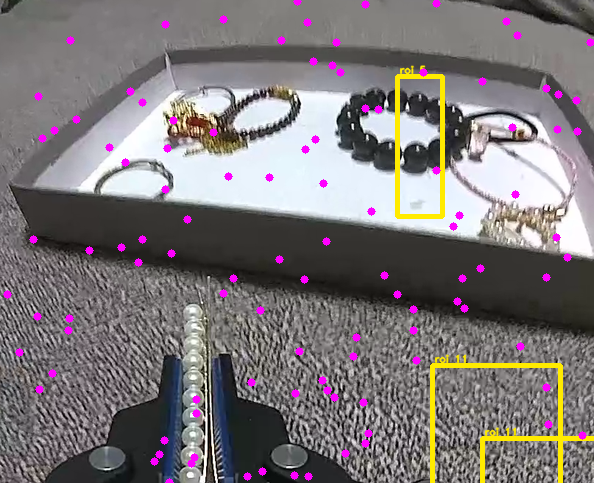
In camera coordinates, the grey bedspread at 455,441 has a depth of 12.9 centimeters.
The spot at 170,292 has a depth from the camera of 18.1 centimeters.
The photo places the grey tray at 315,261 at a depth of 17.2 centimeters.
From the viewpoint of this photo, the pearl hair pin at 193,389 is 11.3 centimeters away.
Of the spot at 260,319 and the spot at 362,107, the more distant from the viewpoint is the spot at 362,107.
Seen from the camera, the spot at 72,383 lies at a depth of 14.7 centimeters.
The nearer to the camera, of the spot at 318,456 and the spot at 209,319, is the spot at 318,456.
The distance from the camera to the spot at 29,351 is 15.7 centimeters.
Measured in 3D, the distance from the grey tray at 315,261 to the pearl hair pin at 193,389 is 7.4 centimeters.
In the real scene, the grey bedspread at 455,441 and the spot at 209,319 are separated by 10.1 centimeters, point to point.
